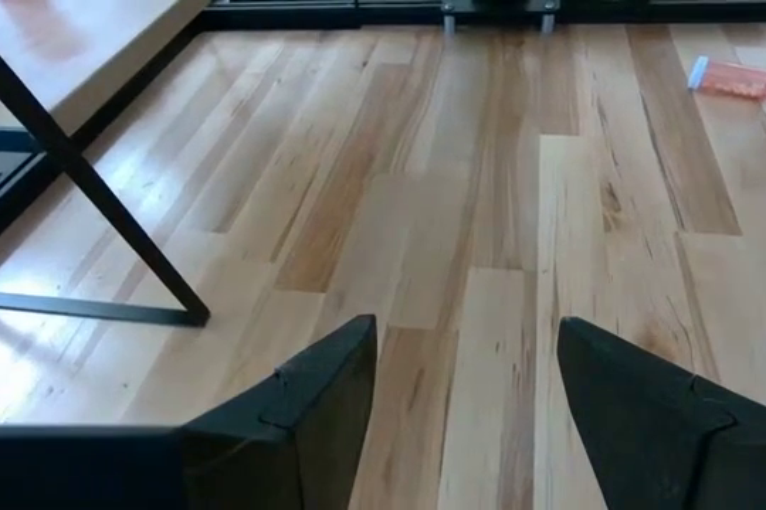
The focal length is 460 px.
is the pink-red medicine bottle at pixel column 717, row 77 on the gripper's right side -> Yes.
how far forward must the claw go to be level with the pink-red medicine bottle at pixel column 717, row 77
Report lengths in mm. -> About 332 mm, forward only.
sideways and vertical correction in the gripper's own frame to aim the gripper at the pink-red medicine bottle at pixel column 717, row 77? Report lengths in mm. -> You'd move 236 mm to the right and 69 mm up.
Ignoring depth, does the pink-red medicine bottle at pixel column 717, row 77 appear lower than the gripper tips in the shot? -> No.
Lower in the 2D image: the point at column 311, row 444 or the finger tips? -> In the 2D image, the point at column 311, row 444 appears lower than the finger tips.
